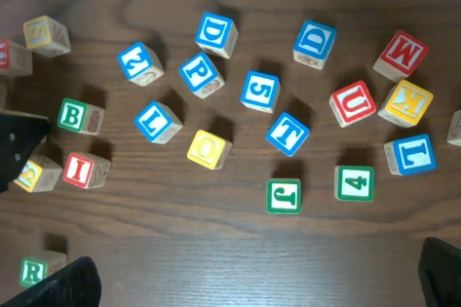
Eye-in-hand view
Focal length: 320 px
1. If a person looks straight into the lens, is the wooden cube @ [88, 167] on their left side relative to the yellow cube @ [408, 100]?
no
2. For a loop over y counting up from 0 in top-left-origin pixel coordinates, which is reached first, the wooden cube @ [88, 167] or the yellow cube @ [408, 100]?
the yellow cube
3. If the yellow cube @ [408, 100] stays put and the wooden cube @ [88, 167] is nudged sideways toward it, is the wooden cube @ [88, 167] nudged right or left?
right
